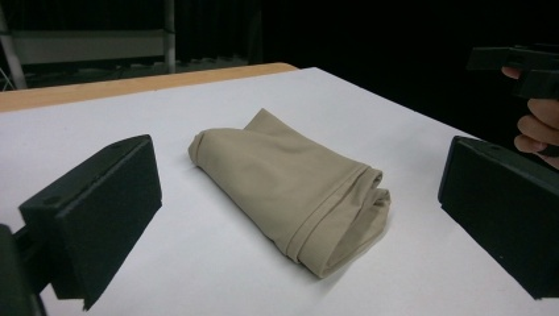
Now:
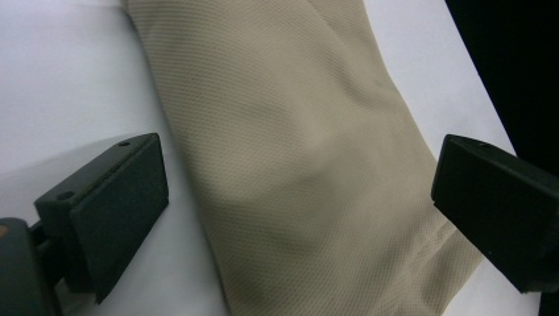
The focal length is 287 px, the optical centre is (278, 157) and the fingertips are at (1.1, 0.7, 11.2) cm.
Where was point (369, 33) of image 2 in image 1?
[291, 129]
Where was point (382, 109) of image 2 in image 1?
[308, 150]
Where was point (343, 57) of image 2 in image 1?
[277, 141]
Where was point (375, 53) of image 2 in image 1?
[297, 134]
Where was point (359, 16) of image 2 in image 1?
[282, 126]
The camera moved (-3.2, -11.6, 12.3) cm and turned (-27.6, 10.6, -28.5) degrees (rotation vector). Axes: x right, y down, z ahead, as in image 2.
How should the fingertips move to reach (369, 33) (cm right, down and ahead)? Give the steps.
Same point in image 1: (291, 129)
Lens distortion: small
With the camera's turn undone = (291, 129) rotated by (27.6, -10.6, 28.5) degrees = (289, -27)
Shift in x = 289 - 369 = -80 px
Pixels from centre = 289 - 278 = 11 px
Depth = (focal length * move right - pixels from centre * move ahead) / shift = (287 * (-3.2) - 11 * 12.3) / (-80) = (-918.4 - 135.3) / (-80) = -1053.7 / (-80) = 13.2 cm
Right of the camera = (x - centre x) * depth / focal length = (369 - 278) * 13.2 / 287 = 4.2 cm
Down from the camera = (y - centre y) * depth / focal length = (33 - 157) * 13.2 / 287 = -5.7 cm
Offset = (right, down, depth) - fingertips = (4.2, -5.7, 13.2) - (1.1, 0.7, 11.2) = (3.1, -6.4, 2.0) cm
Would the fingertips close on that exact spot? no
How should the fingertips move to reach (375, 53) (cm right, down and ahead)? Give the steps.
Same point in image 1: (297, 134)
Lens distortion: small
With the camera's turn undone = (297, 134) rotated by (27.6, -10.6, 28.5) degrees = (292, -17)
Shift in x = 292 - 375 = -83 px
Pixels from centre = 292 - 278 = 14 px
Depth = (focal length * move right - pixels from centre * move ahead) / shift = (287 * (-3.2) - 14 * 12.3) / (-83) = (-918.4 - 172.2) / (-83) = -1090.6 / (-83) = 13.1 cm
Right of the camera = (x - centre x) * depth / focal length = (375 - 278) * 13.1 / 287 = 4.4 cm
Down from the camera = (y - centre y) * depth / focal length = (53 - 157) * 13.1 / 287 = -4.7 cm
Offset = (right, down, depth) - fingertips = (4.4, -4.7, 13.1) - (1.1, 0.7, 11.2) = (3.3, -5.4, 1.9) cm
Would the fingertips close on that exact spot? no
